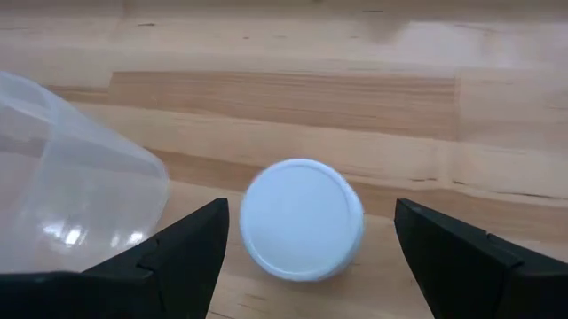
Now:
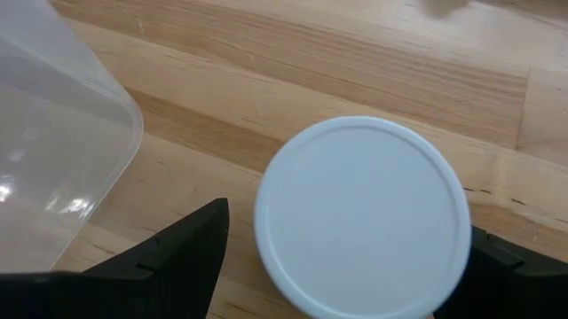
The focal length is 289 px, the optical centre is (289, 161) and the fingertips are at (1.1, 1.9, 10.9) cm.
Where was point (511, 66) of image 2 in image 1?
[442, 70]
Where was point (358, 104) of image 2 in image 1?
[323, 127]
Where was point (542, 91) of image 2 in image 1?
[471, 87]
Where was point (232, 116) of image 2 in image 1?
[232, 156]
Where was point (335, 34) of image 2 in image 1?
[297, 74]
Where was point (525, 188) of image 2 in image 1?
[464, 170]
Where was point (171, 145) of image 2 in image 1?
[192, 186]
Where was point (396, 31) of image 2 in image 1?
[345, 61]
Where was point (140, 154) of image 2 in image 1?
[172, 197]
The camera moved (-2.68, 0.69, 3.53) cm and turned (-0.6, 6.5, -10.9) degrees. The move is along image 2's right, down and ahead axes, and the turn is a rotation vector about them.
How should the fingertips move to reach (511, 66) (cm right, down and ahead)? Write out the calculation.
Same point in image 1: (442, 70)
Lens distortion: small
With the camera's turn undone = (442, 70) rotated by (0.6, -6.5, 10.9) degrees = (416, 98)
Parallax in x = 416 - 511 = -95 px
Pixels from centre = 416 - 289 = 127 px
Depth = (focal length * move right - pixels from centre * move ahead) / parallax = (289 * (-2.68) - 127 * 3.53) / (-95) = (-774.52 - 448.31) / (-95) = -1222.83 / (-95) = 12.9 cm
Right of the camera ≈ 10.1 cm
Down from the camera ≈ -4.3 cm
From the fingertips = (right, down, depth) - fingertips = (10.1, -4.3, 12.9) - (1.1, 1.9, 10.9) = (9.0, -6.2, 2.0) cm
Between the fingers? no
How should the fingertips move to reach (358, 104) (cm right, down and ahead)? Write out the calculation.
Same point in image 1: (323, 127)
Lens distortion: small
With the camera's turn undone = (323, 127) rotated by (0.6, -6.5, 10.9) degrees = (296, 128)
Parallax in x = 296 - 358 = -62 px
Pixels from centre = 296 - 289 = 7 px
Depth = (focal length * move right - pixels from centre * move ahead) / parallax = (289 * (-2.68) - 7 * 3.53) / (-62) = (-774.52 - 24.71) / (-62) = -799.23 / (-62) = 12.9 cm
Right of the camera = (x - centre x) * depth / focal length = (358 - 289) * 12.9 / 289 = 3.1 cm
Down from the camera = (y - centre y) * depth / focal length = (104 - 161) * 12.9 / 289 = -2.5 cm
From the fingertips = (right, down, depth) - fingertips = (3.1, -2.5, 12.9) - (1.1, 1.9, 10.9) = (2.0, -4.4, 2.0) cm
Between the fingers? no
